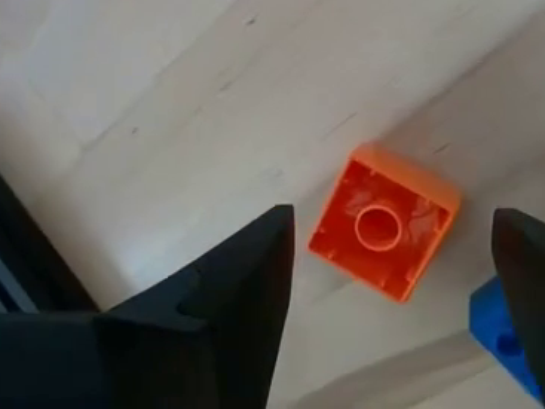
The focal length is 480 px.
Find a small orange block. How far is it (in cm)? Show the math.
Position in the image: (391, 207)
Edge pixels: (332, 193), (435, 248)
Size in the image = sqrt((435 - 332)^2 + (248 - 193)^2) = 117 px
Real size: about 3.2 cm
Depth = focal length * real size / size in the image = 480 * 3.2 / 117 = 13.1 cm
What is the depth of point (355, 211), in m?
0.135
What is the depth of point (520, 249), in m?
0.091
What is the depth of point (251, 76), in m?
0.156
